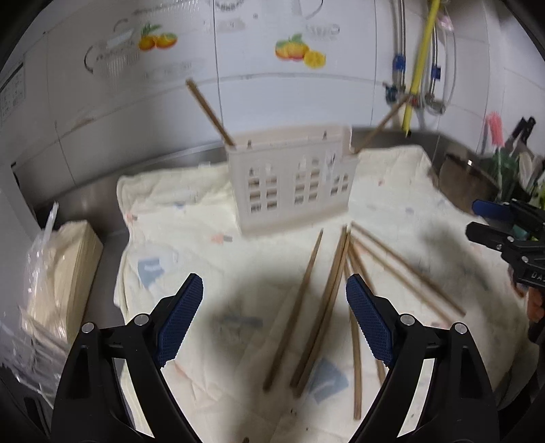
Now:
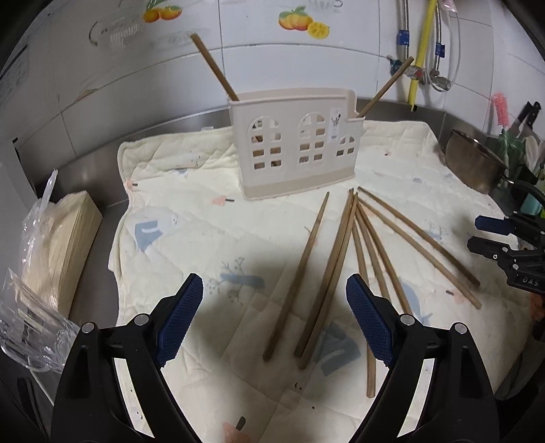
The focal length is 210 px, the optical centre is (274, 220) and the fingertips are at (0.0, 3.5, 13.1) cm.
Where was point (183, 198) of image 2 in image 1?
[183, 234]
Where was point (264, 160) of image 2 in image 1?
[260, 202]
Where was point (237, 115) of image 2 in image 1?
[234, 162]
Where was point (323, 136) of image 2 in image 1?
[318, 178]
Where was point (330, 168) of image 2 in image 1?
[325, 205]
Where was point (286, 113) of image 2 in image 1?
[282, 159]
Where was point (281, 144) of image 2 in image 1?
[277, 187]
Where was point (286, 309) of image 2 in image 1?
[283, 345]
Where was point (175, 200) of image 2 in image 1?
[175, 236]
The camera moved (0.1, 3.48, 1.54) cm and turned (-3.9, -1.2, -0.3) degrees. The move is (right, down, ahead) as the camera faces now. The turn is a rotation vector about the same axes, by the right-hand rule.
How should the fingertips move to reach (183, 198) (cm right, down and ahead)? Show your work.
Same point in image 1: (183, 234)
Lens distortion: too large to triangulate
Depth: about 30.1 cm
Right of the camera: about -14.0 cm
Down from the camera: about -3.4 cm
From the fingertips = (right, down, depth) - fingertips = (-14.0, -3.4, 30.1) - (0.0, 3.5, 13.1) = (-14.0, -6.9, 17.0) cm
Between the fingers? no
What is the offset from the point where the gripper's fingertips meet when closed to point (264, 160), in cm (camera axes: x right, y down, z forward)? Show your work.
Same point in image 1: (260, 202)
Lens distortion: too large to triangulate
Depth: about 26.3 cm
Right of the camera: about -1.3 cm
Down from the camera: about -7.7 cm
From the fingertips = (right, down, depth) - fingertips = (-1.3, -7.7, 26.3) - (0.0, 3.5, 13.1) = (-1.3, -11.2, 13.2) cm
Between the fingers? no
